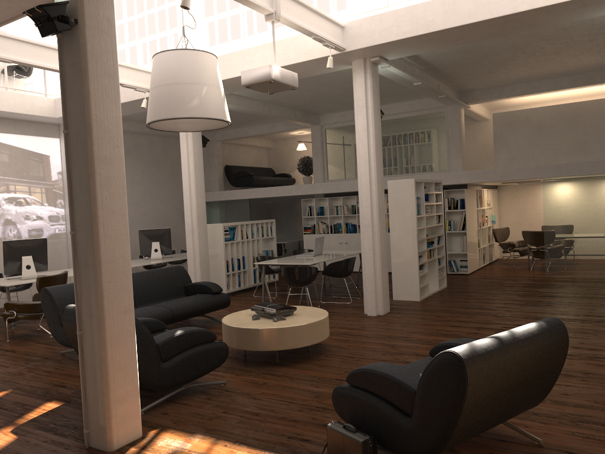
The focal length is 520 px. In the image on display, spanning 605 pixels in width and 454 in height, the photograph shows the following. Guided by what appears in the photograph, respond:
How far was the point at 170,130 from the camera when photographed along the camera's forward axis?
911cm

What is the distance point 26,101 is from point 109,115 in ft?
33.7

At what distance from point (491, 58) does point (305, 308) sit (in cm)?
745

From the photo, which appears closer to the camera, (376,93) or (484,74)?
(376,93)

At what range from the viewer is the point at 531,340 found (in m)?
4.09

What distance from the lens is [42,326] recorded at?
11036 mm

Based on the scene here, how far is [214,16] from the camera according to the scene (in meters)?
11.2

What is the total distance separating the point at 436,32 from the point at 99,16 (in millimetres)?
5826

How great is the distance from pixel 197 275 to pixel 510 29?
8539 millimetres

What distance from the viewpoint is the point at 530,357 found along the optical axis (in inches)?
159

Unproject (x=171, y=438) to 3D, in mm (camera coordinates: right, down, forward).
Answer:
(-1278, 2068, 5116)

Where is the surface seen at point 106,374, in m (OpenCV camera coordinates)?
(-1.82, 1.37, 4.87)

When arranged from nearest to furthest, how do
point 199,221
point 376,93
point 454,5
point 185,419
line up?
1. point 185,419
2. point 454,5
3. point 376,93
4. point 199,221

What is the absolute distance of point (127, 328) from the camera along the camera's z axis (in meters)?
5.07

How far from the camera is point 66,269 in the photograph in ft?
43.6

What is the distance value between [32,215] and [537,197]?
52.6ft

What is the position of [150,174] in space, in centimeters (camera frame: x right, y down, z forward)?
(-526, -181, 1817)

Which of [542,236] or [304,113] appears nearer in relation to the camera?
[542,236]

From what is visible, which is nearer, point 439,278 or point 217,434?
point 217,434

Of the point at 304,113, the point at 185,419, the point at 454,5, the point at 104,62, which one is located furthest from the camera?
the point at 304,113

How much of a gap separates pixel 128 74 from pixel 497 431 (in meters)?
9.97

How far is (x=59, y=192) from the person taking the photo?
49.9ft

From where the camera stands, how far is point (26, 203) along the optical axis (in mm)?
14398
